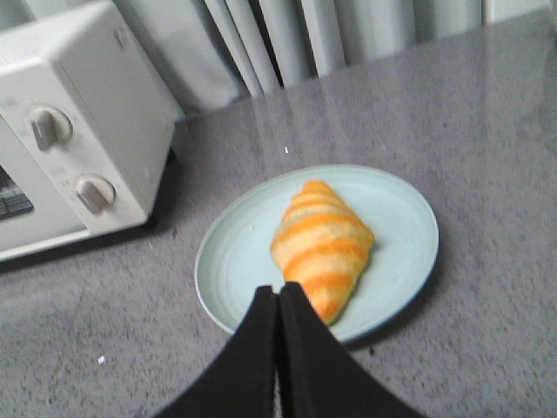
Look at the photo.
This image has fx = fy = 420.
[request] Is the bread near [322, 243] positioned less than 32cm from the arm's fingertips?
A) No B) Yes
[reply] B
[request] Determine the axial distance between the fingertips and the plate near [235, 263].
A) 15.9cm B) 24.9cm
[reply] B
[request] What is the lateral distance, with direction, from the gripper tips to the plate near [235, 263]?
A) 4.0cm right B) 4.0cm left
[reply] B
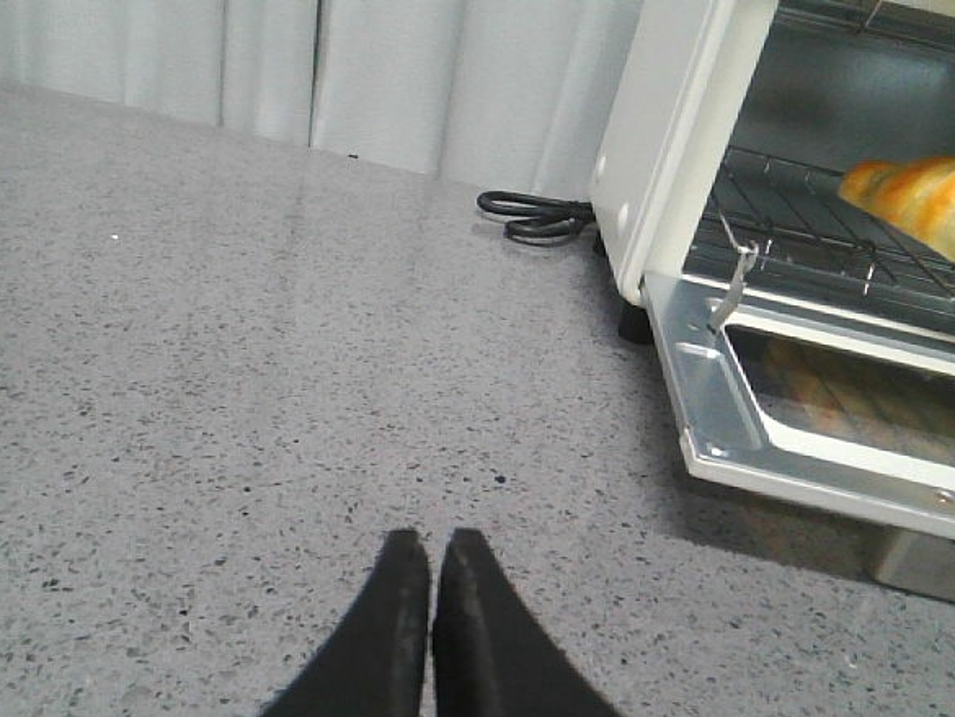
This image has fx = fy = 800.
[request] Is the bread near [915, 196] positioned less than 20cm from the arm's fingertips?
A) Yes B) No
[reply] B
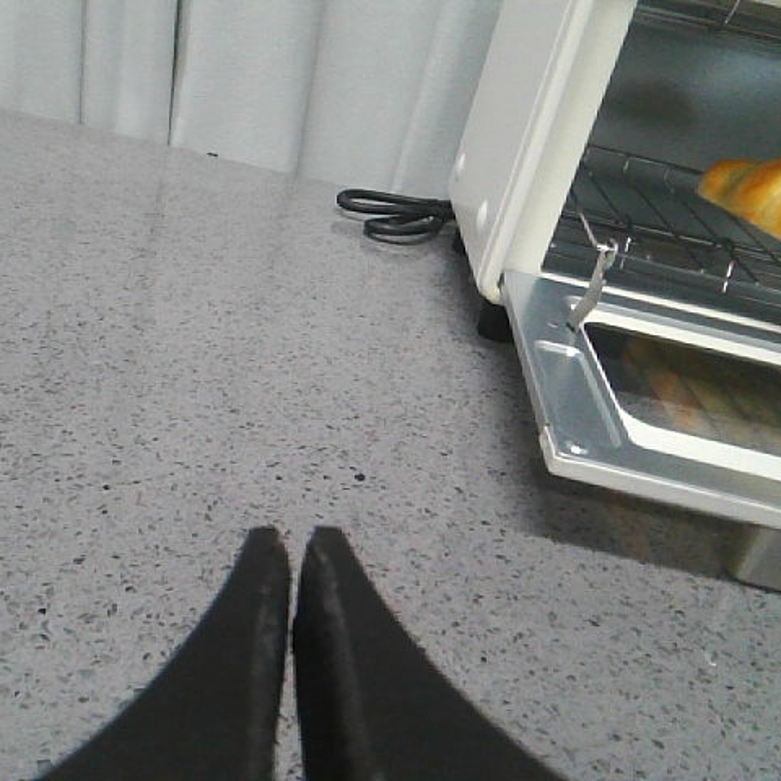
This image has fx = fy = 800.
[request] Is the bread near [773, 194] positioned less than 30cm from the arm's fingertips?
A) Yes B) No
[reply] B
